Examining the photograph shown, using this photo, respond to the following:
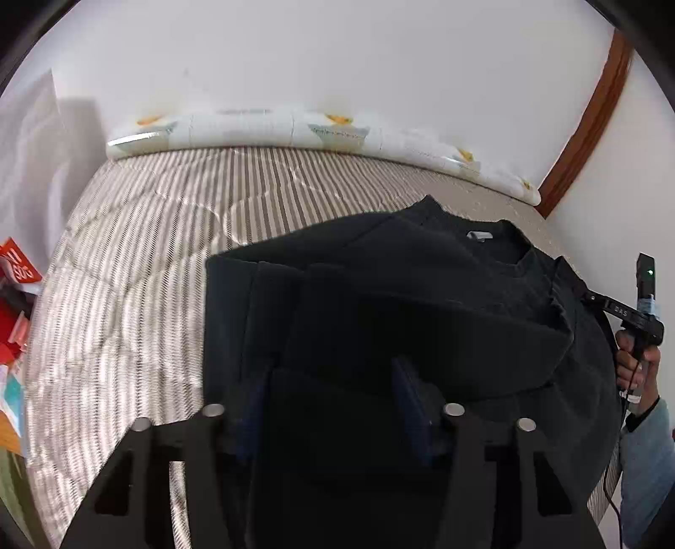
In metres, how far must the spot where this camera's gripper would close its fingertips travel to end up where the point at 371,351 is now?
0.018

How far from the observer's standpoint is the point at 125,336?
131 millimetres

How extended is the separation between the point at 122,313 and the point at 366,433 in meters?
0.177

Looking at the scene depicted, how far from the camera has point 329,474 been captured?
0.355 ft

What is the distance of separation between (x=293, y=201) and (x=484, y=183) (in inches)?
15.62

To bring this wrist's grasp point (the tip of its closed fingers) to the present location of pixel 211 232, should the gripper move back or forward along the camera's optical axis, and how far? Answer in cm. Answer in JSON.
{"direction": "forward", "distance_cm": 7.0}

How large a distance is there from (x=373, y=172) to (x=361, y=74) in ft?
0.464

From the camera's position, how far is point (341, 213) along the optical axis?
25.8 centimetres

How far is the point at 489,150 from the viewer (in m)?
0.404

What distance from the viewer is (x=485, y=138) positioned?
1.249ft

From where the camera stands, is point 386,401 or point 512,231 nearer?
point 386,401

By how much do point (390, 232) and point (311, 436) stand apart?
0.151m

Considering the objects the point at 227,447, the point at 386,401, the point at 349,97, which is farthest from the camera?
the point at 349,97

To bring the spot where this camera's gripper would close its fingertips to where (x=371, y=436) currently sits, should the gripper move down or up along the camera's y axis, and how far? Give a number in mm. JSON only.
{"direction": "down", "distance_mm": 44}

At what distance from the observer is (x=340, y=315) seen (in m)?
0.132

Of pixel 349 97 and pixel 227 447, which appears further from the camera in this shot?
pixel 349 97

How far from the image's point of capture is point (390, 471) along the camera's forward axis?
114 mm

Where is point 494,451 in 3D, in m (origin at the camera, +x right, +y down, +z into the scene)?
(0.049, 0.051, 0.061)

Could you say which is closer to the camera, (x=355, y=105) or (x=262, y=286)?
(x=262, y=286)

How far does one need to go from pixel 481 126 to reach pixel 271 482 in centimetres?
54.5

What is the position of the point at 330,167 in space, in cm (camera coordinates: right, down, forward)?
(-1.0, -15.2, 30.9)

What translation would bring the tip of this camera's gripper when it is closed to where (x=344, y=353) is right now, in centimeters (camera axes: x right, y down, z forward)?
(0.4, -0.2, 0.3)

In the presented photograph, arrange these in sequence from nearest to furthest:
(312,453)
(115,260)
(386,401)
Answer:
(312,453)
(386,401)
(115,260)

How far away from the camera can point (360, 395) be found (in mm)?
136

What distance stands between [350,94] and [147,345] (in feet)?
1.172

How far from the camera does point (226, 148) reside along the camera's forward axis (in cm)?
27.9

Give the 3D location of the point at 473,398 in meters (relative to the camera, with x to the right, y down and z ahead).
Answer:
(0.093, 0.075, 0.154)
